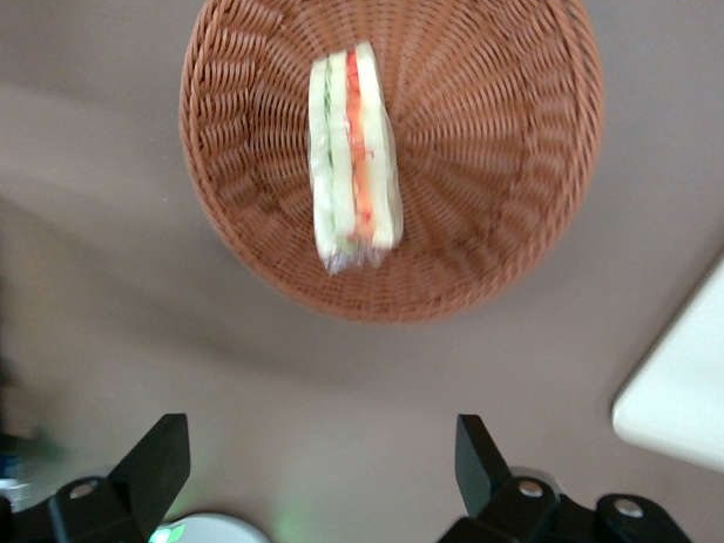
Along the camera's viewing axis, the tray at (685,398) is 451 mm out.
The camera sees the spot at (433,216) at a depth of 381 mm.
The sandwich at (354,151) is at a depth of 288 mm.
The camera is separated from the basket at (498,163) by 358 mm.
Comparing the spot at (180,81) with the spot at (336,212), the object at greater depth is the spot at (180,81).
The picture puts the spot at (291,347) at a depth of 472 mm.
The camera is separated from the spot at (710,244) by 383 mm.
